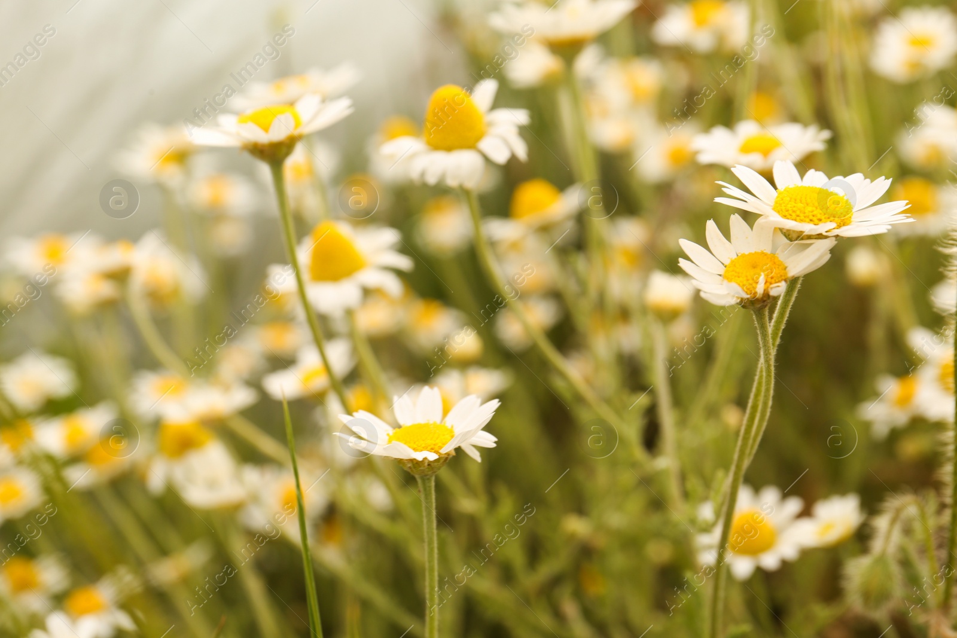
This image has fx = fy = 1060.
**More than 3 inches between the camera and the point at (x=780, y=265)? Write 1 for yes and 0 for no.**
1

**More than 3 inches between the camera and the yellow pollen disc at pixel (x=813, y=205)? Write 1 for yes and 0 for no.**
1

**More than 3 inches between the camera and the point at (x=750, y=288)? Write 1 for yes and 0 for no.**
1

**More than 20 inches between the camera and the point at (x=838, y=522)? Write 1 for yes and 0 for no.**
0

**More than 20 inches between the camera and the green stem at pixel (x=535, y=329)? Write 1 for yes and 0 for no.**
0

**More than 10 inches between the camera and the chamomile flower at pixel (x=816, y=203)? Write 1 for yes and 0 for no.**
0

